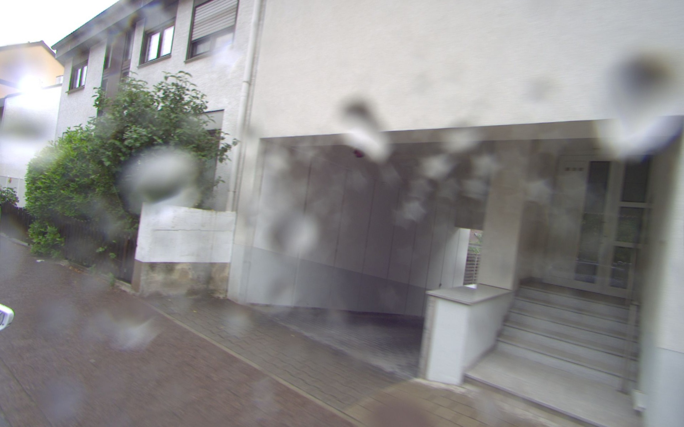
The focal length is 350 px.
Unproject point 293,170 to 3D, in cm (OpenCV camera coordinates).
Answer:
(-96, -98, 678)

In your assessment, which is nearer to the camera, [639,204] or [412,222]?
[639,204]

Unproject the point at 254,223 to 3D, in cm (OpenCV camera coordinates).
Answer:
(-157, 1, 619)

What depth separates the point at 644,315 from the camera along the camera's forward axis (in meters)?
4.45

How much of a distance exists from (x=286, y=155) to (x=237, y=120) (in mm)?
1105

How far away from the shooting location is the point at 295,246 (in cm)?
704

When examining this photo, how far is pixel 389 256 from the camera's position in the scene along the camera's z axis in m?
10.1

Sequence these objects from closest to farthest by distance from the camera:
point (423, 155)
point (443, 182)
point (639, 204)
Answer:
point (639, 204)
point (423, 155)
point (443, 182)

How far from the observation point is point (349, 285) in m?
8.60

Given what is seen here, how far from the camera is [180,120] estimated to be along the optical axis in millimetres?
5680

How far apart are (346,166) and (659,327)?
19.1 ft

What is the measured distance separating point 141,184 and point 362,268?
5.36 meters

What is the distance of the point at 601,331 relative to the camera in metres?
4.62

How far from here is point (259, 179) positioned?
6.20m

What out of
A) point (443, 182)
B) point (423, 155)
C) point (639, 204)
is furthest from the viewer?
point (443, 182)

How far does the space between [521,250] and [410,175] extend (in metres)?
5.17

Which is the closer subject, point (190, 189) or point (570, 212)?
point (190, 189)

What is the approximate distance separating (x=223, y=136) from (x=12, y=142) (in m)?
19.1

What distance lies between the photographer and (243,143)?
635 centimetres

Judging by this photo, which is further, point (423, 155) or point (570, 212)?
point (423, 155)

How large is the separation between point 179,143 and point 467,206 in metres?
11.2

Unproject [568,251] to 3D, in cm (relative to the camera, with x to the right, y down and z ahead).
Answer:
(409, 50, 639)

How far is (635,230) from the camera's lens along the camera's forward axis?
5.86 metres
